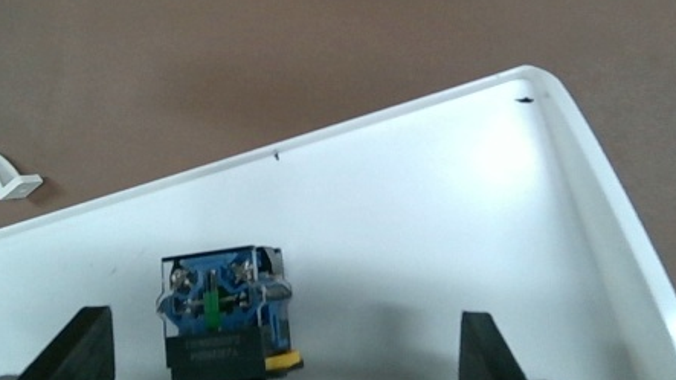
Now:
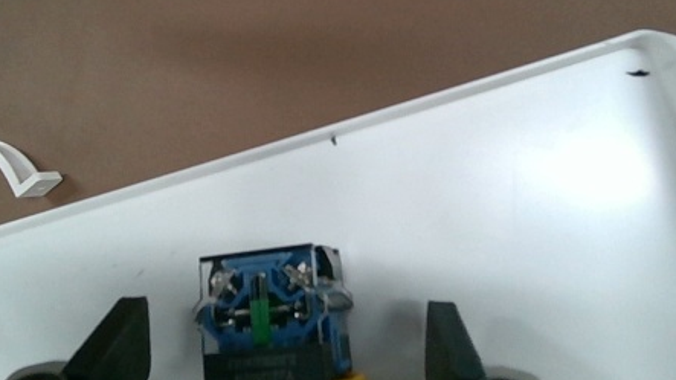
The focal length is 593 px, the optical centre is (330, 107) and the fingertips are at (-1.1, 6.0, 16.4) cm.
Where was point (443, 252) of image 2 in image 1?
[366, 249]
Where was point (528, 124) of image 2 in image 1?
[436, 142]
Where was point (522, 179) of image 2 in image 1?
[431, 189]
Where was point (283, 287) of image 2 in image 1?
[230, 281]
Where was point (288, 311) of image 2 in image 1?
[234, 301]
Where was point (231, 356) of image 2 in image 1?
[187, 338]
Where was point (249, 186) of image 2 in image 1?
[206, 196]
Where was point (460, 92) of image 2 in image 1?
[380, 116]
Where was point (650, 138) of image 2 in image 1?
[534, 152]
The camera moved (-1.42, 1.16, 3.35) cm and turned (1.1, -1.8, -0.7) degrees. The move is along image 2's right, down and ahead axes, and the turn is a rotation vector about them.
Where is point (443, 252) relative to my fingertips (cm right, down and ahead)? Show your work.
Match in image 1: (366, 249)
Lens distortion: small
Without the rotation = (366, 249) rotated by (-1.1, 1.8, 0.7) degrees = (383, 262)
Parallax in x = 383 - 443 = -60 px
Pixels from centre = 383 - 330 = 53 px
Depth = (focal length * move right - pixels from centre * move ahead) / parallax = (593 * (-1.42) - 53 * 3.35) / (-60) = (-842.06 - 177.55) / (-60) = -1019.61 / (-60) = 17.0 cm
Right of the camera = (x - centre x) * depth / focal length = (443 - 330) * 17.0 / 593 = 3.2 cm
Down from the camera = (y - centre y) * depth / focal length = (252 - 107) * 17.0 / 593 = 4.2 cm
From the fingertips = (right, down, depth) - fingertips = (3.2, 4.2, 17.0) - (-1.1, 6.0, 16.4) = (4.3, -1.8, 0.6) cm
Between the fingers? maybe
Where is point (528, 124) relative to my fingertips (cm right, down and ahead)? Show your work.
Match in image 1: (436, 142)
Lens distortion: small
Without the rotation = (436, 142) rotated by (-1.1, 1.8, 0.7) degrees = (455, 155)
Parallax in x = 455 - 528 = -73 px
Pixels from centre = 455 - 330 = 125 px
Depth = (focal length * move right - pixels from centre * move ahead) / parallax = (593 * (-1.42) - 125 * 3.35) / (-73) = (-842.06 - 418.75) / (-73) = -1260.81 / (-73) = 17.3 cm
Right of the camera = (x - centre x) * depth / focal length = (528 - 330) * 17.3 / 593 = 5.8 cm
Down from the camera = (y - centre y) * depth / focal length = (124 - 107) * 17.3 / 593 = 0.5 cm
From the fingertips = (right, down, depth) - fingertips = (5.8, 0.5, 17.3) - (-1.1, 6.0, 16.4) = (6.9, -5.5, 0.9) cm
Between the fingers? no
